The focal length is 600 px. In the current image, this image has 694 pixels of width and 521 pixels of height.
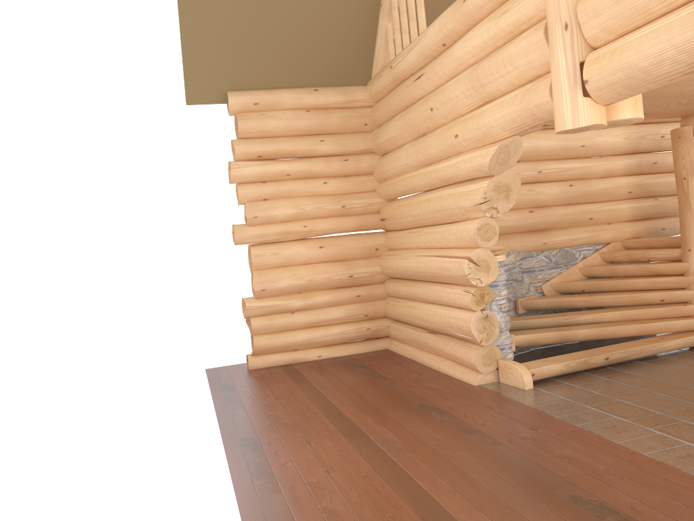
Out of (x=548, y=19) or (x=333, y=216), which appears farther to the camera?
(x=333, y=216)

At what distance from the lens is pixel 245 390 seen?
815cm

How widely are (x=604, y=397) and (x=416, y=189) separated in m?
3.79

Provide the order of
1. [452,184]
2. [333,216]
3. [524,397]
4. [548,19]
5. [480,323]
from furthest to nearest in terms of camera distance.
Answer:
[333,216] > [452,184] > [480,323] > [524,397] > [548,19]

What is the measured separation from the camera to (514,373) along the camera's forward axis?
6.91 metres

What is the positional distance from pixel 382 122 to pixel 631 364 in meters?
5.14

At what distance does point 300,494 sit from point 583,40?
4.21 meters

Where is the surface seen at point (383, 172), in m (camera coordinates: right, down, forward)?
(0.58, -1.39, 9.55)

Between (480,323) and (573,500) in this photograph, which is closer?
(573,500)

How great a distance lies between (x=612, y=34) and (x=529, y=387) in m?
3.82

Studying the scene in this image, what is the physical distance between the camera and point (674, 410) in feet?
18.2

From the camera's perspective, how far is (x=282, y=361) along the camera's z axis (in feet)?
31.6

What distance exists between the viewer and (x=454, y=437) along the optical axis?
17.9ft

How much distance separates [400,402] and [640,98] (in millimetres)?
3900

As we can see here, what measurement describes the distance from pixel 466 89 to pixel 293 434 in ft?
13.6

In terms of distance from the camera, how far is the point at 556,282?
29.2 ft

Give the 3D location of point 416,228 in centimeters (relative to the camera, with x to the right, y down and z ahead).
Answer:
(104, -48, 899)

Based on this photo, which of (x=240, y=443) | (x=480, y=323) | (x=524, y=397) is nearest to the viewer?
(x=240, y=443)

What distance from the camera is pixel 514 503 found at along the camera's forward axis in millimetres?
4052

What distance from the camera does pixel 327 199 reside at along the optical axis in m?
9.78

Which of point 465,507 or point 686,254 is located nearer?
point 465,507

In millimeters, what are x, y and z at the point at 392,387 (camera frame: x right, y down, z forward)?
(560, 1580, 7474)

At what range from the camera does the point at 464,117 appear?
6.89 m
